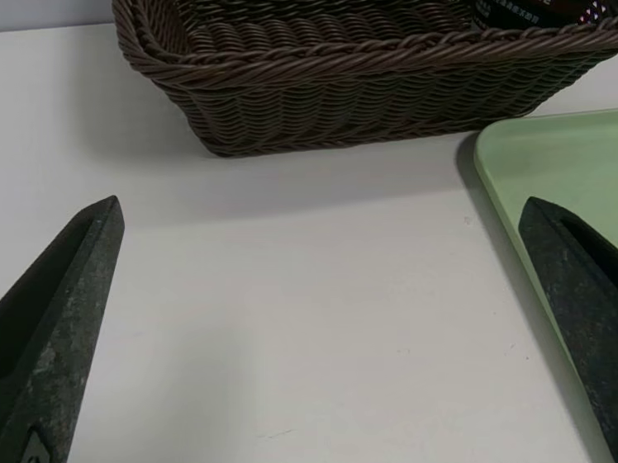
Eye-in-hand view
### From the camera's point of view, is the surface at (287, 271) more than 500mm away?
No.

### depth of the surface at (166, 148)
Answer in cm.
34.3cm.

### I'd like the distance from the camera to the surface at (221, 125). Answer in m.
0.299m.

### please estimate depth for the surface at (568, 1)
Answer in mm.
292mm.

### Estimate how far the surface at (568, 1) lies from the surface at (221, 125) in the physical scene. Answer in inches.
7.8in.

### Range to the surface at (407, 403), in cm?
26.0cm.

